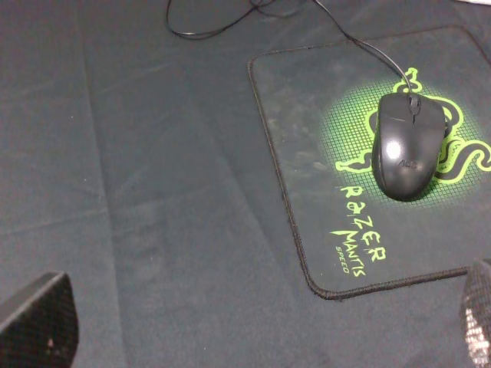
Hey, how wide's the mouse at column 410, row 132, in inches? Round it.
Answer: 2 inches
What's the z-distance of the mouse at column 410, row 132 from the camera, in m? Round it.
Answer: 0.39 metres
